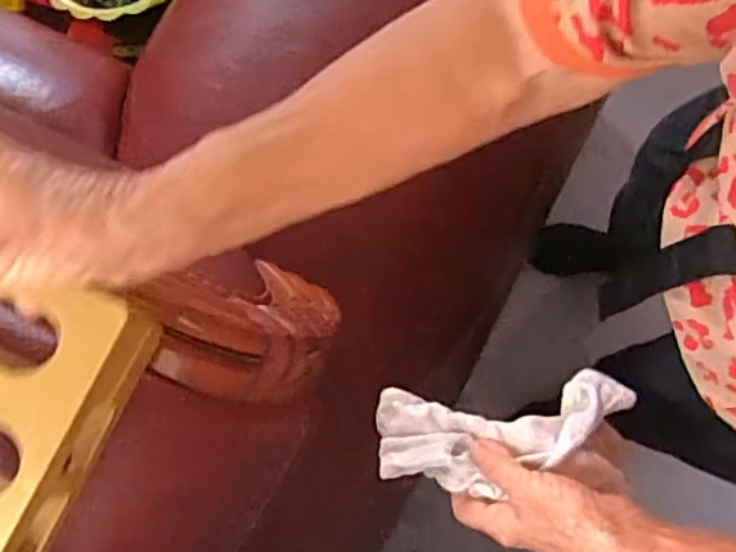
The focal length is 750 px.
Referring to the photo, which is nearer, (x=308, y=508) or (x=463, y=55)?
(x=463, y=55)

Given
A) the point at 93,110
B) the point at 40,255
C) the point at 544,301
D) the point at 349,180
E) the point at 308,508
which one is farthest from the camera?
the point at 544,301

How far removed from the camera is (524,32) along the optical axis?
0.323m

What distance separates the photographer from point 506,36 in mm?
323

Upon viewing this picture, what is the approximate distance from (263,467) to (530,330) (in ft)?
2.645

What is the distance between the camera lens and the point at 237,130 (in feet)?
1.076

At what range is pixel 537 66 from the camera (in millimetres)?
327

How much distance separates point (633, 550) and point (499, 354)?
2.749ft

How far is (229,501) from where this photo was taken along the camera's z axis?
1.679 ft

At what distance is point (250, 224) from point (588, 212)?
970 millimetres

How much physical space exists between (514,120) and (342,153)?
0.275 feet

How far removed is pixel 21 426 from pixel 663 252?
15.75 inches

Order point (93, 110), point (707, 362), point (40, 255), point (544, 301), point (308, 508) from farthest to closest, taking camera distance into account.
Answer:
point (544, 301) > point (308, 508) > point (93, 110) > point (707, 362) > point (40, 255)

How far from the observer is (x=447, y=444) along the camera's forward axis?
1.653 ft

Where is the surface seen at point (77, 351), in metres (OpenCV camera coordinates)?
(-0.124, 0.032, 0.329)

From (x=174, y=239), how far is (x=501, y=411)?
1.007 metres

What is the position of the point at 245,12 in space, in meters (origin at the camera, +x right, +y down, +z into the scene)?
(-0.128, -0.275, 0.783)

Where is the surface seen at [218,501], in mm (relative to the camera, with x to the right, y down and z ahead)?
(-99, 148, 507)

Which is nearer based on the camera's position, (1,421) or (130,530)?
(1,421)

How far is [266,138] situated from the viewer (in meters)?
0.326

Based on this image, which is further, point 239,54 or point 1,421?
point 239,54

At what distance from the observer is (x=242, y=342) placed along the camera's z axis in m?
0.461

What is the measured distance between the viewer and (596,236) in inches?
47.57
